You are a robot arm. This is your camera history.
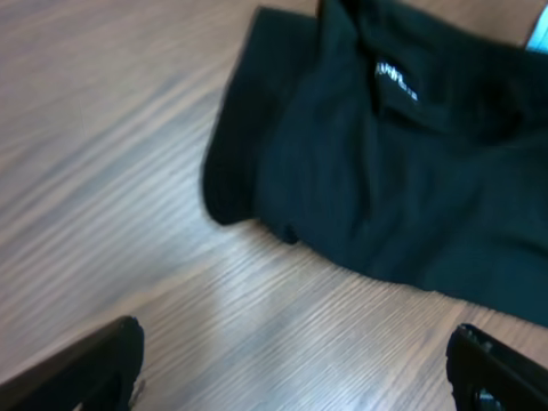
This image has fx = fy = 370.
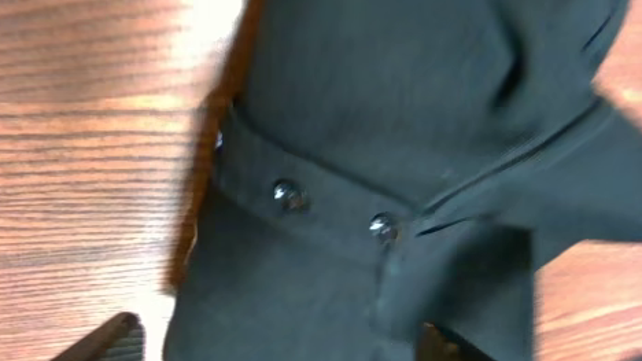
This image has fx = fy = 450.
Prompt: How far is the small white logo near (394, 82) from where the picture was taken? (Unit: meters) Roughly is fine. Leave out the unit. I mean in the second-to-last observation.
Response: 0.32

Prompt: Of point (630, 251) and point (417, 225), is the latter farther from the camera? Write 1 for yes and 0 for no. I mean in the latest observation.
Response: 0

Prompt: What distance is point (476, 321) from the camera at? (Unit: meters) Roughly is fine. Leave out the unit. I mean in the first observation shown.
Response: 0.31

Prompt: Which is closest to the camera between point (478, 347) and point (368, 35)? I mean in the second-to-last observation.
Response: point (478, 347)

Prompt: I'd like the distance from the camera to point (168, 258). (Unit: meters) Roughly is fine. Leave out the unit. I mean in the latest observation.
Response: 0.22

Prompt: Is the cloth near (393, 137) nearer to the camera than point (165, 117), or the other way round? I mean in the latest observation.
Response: cloth near (393, 137)

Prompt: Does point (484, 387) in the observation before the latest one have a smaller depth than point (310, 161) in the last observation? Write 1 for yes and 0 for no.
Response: 1

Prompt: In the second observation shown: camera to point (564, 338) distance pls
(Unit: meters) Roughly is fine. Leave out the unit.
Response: 0.34

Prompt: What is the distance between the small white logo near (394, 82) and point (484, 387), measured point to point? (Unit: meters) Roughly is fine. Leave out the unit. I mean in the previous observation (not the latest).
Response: 0.29

